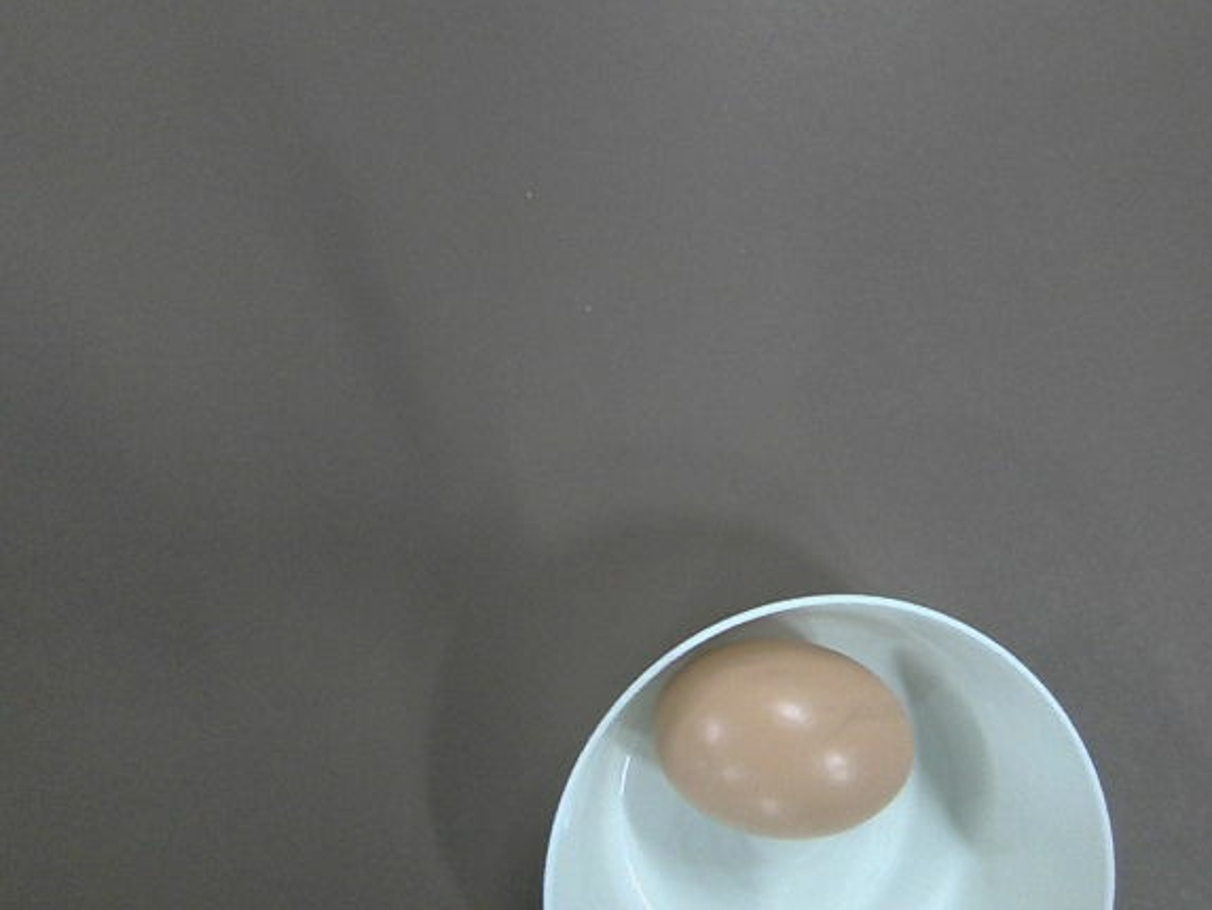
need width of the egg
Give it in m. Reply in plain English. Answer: About 0.059 m.
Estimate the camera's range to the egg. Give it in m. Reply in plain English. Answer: Close to 0.216 m.
